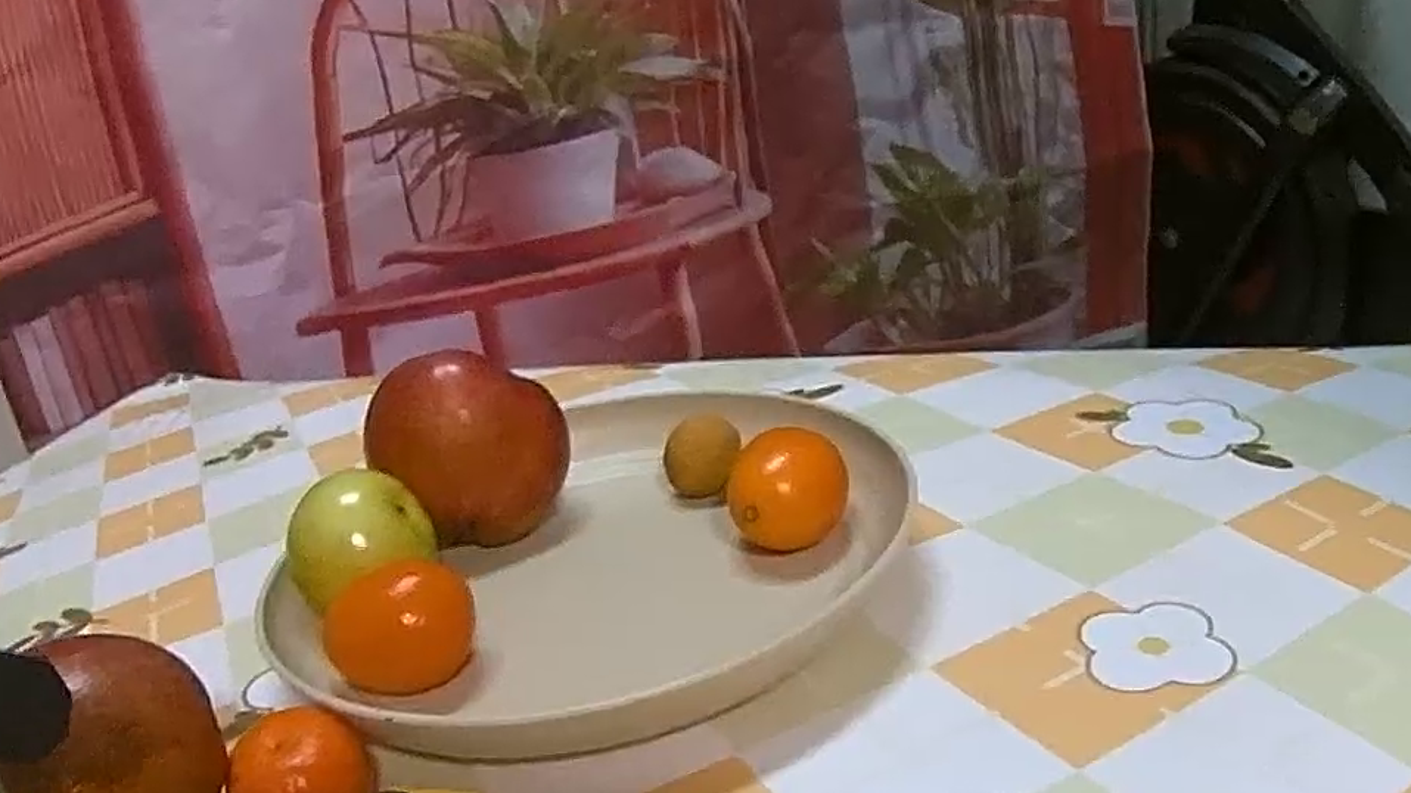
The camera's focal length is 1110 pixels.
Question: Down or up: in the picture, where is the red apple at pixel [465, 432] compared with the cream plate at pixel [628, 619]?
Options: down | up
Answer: up

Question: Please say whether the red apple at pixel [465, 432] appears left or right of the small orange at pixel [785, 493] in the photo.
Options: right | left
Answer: left

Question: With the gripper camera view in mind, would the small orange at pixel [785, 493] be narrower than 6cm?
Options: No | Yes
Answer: Yes

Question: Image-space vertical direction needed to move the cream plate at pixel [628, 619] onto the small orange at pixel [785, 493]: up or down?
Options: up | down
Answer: up

